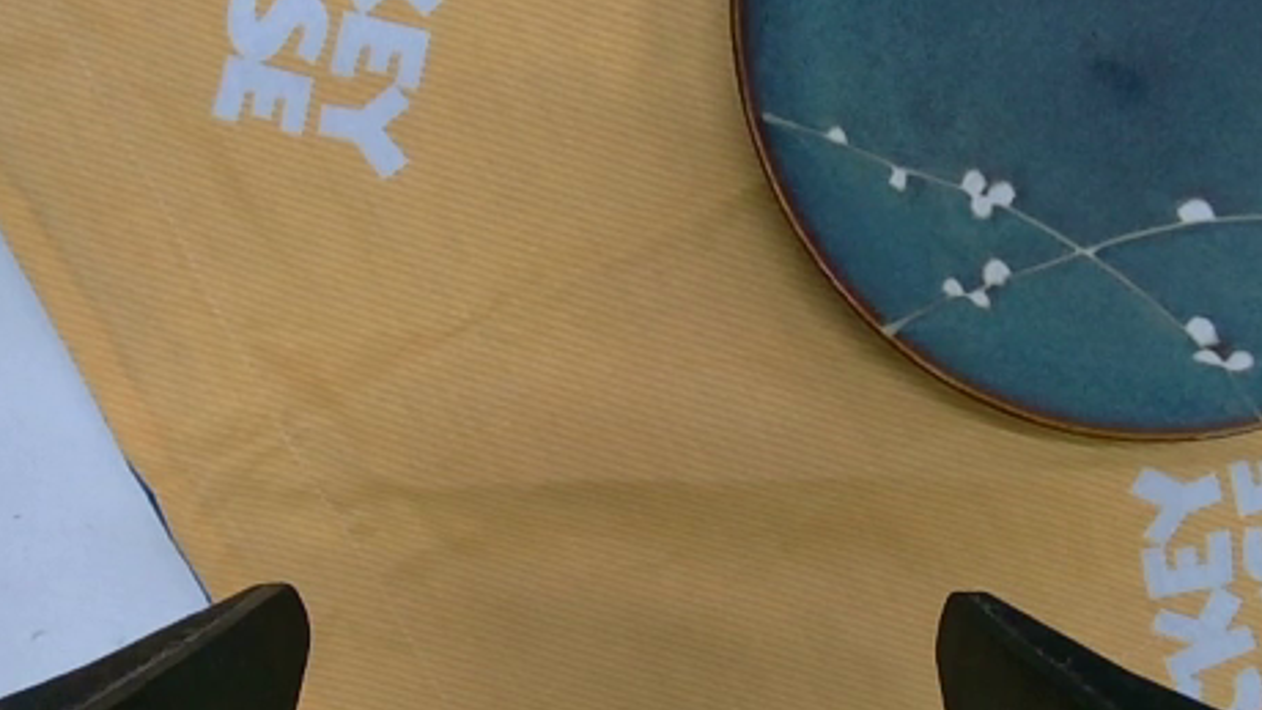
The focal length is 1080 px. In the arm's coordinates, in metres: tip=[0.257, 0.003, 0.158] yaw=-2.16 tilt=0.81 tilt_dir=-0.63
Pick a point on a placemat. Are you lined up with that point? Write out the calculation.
Placemat: at (618, 445)
Spot straight below the gripper: (620, 514)
Offset right in the picture ≈ -0.001 m
Offset up in the picture ≈ 0.019 m
Picture right, in the arm's axes = (cos(yaw), sin(yaw)) = (cos(-2.16), sin(-2.16)) = (-0.556, -0.831)
Picture up, in the arm's axes = (-sin(yaw), cos(yaw)) = (0.831, -0.556)
Move = offset right * picture right + offset up * picture up = -0.001 * (-0.556, -0.831) + 0.019 * (0.831, -0.556) = (0.016, -0.010) m
New position = tip + move = (0.257, 0.003) + (0.016, -0.010) = (0.273, -0.007) m
Length of the move = sqrt(0.016^2 + (-0.010)^2) = 0.019 m
Lined up (within 0.02 m)? 0.019 < 0.02, so yes
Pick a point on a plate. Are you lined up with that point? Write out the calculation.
Plate: at (1112, 89)
Spot straight below the gripper: (620, 514)
Offset right in the picture ≈ 0.127 m
Offset up in the picture ≈ 0.112 m
Picture right, in the arm's axes = (cos(yaw), sin(yaw)) = (cos(-2.16), sin(-2.16)) = (-0.556, -0.831)
Picture up, in the arm's axes = (-sin(yaw), cos(yaw)) = (0.831, -0.556)
Move = offset right * picture right + offset up * picture up = 0.127 * (-0.556, -0.831) + 0.112 * (0.831, -0.556) = (0.022, -0.168) m
New position = tip + move = (0.257, 0.003) + (0.022, -0.168) = (0.279, -0.165) m
Length of the move = sqrt(0.022^2 + (-0.168)^2) = 0.169 m
Lined up (within 0.02 m)? 0.169 >= 0.02, so no
